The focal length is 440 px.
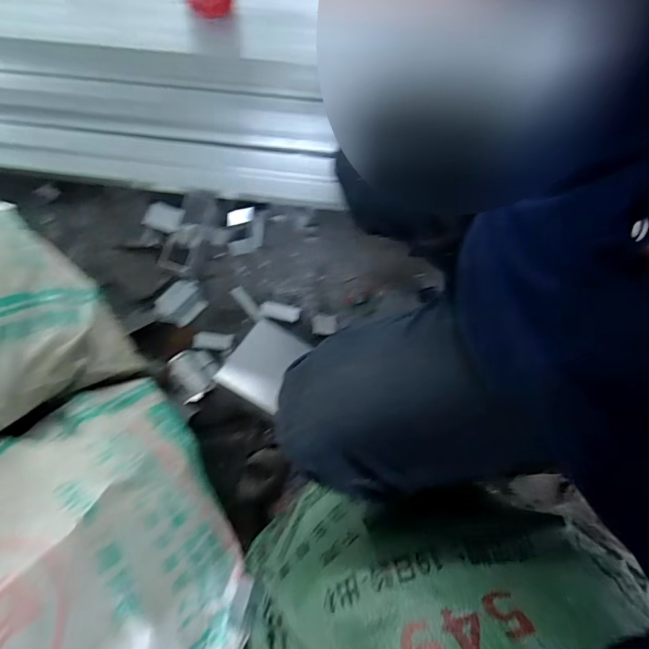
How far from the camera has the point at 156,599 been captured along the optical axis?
1.637 feet

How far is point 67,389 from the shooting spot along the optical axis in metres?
0.654

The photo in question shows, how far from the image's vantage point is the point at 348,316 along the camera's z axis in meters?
0.891

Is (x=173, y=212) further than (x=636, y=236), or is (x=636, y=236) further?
(x=173, y=212)

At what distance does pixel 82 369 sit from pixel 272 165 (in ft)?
1.594

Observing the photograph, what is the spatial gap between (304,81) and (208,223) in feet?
1.065

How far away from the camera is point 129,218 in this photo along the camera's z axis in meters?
0.904

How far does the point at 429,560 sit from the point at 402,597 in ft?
0.168

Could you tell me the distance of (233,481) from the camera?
0.794 metres

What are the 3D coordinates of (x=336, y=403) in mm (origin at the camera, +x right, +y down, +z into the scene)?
(12, 76, 419)

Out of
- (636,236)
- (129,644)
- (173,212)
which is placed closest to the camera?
(636,236)

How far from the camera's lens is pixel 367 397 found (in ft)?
1.392

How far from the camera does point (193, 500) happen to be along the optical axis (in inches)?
23.12

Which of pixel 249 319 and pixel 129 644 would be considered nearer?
pixel 129 644

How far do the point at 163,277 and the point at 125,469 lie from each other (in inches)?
18.13

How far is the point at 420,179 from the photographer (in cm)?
59.9

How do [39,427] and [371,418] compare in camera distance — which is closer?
[371,418]

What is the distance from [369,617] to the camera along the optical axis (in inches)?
15.77

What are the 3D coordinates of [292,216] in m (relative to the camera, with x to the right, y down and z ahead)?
(-0.066, -0.222, 0.902)

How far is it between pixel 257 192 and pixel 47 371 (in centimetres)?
46.3

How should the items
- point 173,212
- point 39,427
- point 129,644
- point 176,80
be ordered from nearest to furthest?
point 129,644 < point 39,427 < point 176,80 < point 173,212

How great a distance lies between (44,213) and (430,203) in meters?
0.799

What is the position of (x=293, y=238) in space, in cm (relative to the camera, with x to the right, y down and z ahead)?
(-6.5, -18.0, 91.7)
